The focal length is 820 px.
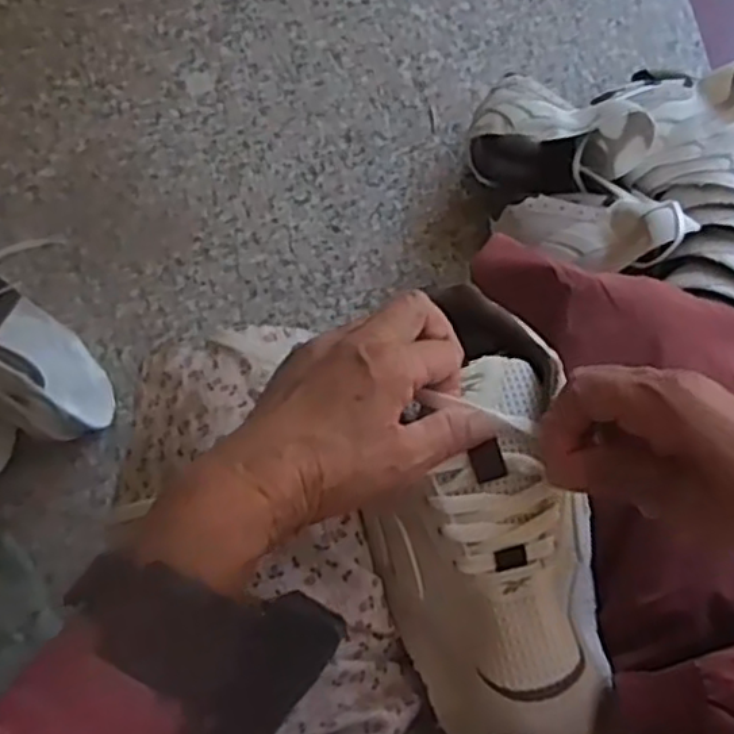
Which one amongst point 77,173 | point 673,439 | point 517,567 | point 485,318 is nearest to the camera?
point 673,439

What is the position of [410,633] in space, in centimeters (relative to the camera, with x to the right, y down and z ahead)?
(2.3, 13.0, 43.4)

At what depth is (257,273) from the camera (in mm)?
903

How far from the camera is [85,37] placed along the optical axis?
0.98 meters

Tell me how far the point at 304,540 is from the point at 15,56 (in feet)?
2.67

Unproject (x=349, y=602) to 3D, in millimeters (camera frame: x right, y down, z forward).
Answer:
(-7, 111, 423)

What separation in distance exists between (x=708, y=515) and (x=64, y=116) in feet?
2.83

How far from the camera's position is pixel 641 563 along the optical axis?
16.76 inches

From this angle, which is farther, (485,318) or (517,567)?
(485,318)

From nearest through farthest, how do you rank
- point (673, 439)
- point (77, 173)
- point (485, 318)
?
point (673, 439), point (485, 318), point (77, 173)

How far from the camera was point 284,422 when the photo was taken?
352 mm

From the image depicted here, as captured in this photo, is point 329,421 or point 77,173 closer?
point 329,421

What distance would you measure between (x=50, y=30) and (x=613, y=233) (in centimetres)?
71.5

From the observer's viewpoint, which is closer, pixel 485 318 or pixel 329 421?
pixel 329 421

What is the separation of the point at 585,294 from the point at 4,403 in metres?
0.58

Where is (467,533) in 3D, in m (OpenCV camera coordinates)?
(0.049, 0.076, 0.405)

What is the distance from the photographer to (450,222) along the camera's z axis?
3.008 ft

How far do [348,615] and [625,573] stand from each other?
0.466 feet

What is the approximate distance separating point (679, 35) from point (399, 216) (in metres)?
0.44

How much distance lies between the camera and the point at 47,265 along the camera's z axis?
910mm

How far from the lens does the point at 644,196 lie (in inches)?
32.50

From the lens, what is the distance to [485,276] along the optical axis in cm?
50.6

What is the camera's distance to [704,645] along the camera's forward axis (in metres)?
0.42
